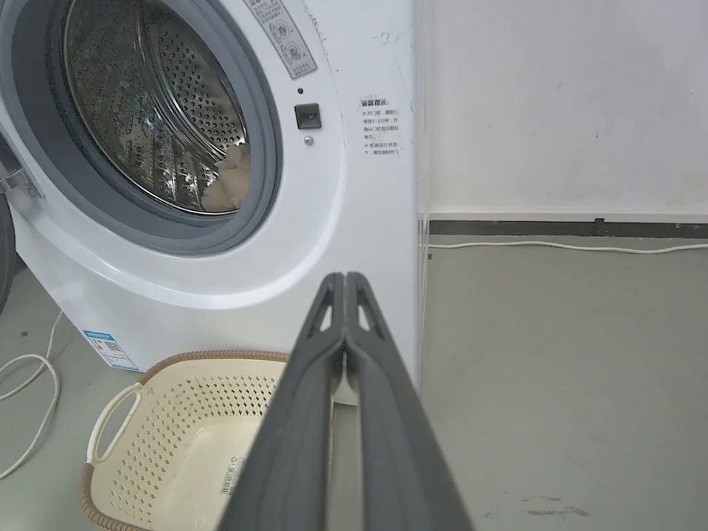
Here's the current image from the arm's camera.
camera range to the spot at pixel (407, 248) = 37 cm
the spot at pixel (657, 294) z-depth = 73 cm
the spot at pixel (619, 476) z-depth = 50 cm
depth reading for the spot at pixel (238, 214) = 41 cm
the spot at pixel (253, 100) camera range = 32 cm
farther target (the spot at pixel (200, 494), the spot at pixel (448, 144)) = the spot at pixel (448, 144)
the spot at pixel (657, 294) / the spot at pixel (238, 214) distance = 82 cm
